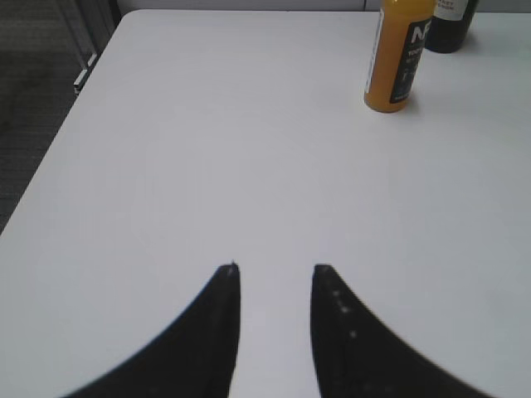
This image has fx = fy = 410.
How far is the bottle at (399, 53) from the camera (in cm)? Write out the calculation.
True span ≈ 4.6 cm
Endpoints: (373, 48), (419, 58)
Apparent span = sqrt((419 - 373)^2 + (58 - 48)^2) = 47 px
Depth = focal length * true span / apparent span = 410 * 4.6 / 47 = 40.1 cm
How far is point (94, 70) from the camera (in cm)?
54.7
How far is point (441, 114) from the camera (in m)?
0.451
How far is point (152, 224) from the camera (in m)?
0.379
